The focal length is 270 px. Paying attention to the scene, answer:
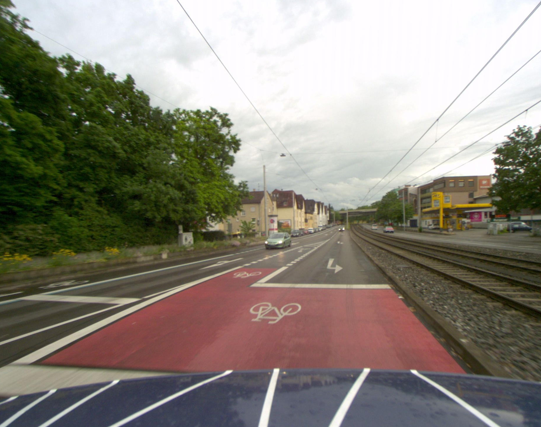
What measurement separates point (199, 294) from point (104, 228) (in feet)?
42.0

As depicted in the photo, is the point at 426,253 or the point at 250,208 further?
the point at 250,208

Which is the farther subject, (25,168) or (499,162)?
(499,162)

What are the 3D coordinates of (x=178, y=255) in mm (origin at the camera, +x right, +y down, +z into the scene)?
(-6002, 2801, 17502)

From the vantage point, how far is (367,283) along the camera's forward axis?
25.3 feet

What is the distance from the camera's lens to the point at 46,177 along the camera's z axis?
12.4 m

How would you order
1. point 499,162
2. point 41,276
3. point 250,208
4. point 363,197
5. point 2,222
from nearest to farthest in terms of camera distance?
point 41,276 < point 2,222 < point 499,162 < point 363,197 < point 250,208

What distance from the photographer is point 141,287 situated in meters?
8.63

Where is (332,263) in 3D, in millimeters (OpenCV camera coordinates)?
(3023, 2421, 12683)

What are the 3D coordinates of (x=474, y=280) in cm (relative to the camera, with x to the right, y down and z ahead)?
(702, 230, 884)

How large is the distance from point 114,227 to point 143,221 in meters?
3.44

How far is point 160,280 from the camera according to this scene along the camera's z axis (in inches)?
384

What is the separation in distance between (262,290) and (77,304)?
470 centimetres

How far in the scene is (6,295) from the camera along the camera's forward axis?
8.12 meters

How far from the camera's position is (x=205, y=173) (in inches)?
1127

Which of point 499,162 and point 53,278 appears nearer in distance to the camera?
point 53,278

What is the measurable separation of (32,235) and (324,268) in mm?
13537

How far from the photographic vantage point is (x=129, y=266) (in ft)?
43.8

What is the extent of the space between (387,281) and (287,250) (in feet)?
44.1

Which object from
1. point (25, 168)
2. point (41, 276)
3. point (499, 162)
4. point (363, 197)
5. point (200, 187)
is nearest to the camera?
point (41, 276)

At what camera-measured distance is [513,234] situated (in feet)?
121

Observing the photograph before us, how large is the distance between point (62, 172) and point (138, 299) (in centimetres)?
1287

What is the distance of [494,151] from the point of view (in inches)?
1081
